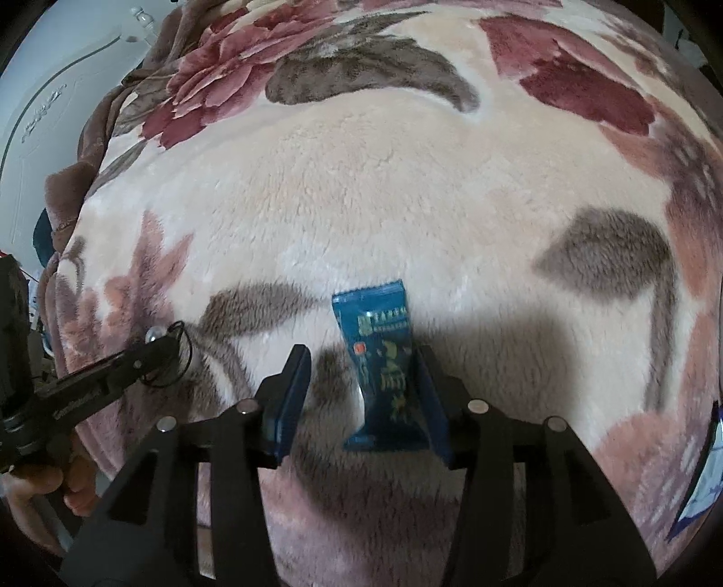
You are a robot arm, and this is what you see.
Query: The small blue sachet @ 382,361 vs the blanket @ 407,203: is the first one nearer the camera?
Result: yes
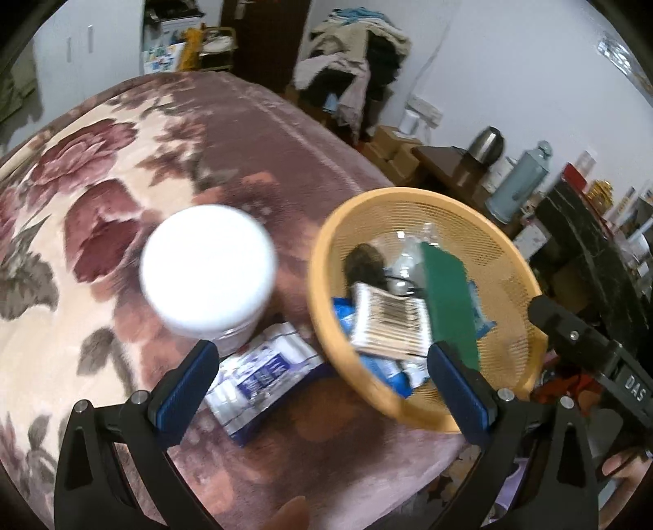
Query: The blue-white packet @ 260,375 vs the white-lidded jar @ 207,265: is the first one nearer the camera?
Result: no
